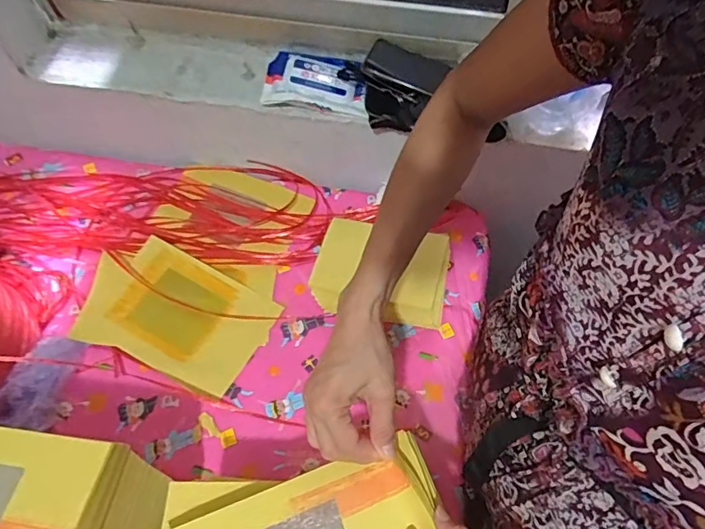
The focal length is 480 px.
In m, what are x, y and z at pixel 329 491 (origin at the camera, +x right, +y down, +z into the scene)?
(-0.019, 0.196, 0.407)

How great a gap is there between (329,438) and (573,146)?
49.6cm

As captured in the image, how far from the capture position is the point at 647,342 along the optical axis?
0.23 metres

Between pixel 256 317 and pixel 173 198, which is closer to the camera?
pixel 256 317

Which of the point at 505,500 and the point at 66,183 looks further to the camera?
the point at 66,183

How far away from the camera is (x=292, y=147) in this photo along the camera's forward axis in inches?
29.33

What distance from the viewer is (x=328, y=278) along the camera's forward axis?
2.031 feet

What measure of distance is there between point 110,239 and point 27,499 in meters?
0.43

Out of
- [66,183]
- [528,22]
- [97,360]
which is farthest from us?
[66,183]

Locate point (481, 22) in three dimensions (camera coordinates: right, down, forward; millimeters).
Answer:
(164, -305, 606)

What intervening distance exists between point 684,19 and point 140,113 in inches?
29.86

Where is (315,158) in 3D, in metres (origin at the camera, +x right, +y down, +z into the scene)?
(-0.053, -0.164, 0.762)

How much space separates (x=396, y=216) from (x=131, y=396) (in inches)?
17.83

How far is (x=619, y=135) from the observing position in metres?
0.23

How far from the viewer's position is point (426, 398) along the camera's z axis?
1.978ft

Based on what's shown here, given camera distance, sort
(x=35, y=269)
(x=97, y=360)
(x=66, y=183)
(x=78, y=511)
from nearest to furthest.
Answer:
(x=78, y=511), (x=97, y=360), (x=35, y=269), (x=66, y=183)

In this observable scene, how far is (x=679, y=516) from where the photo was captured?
0.779 feet

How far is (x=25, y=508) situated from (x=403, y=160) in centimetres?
42.3

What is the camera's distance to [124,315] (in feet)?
2.29

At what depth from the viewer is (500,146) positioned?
0.64 meters

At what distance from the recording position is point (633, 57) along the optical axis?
21.7cm

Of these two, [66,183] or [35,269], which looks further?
[66,183]

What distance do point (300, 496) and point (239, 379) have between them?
263 mm
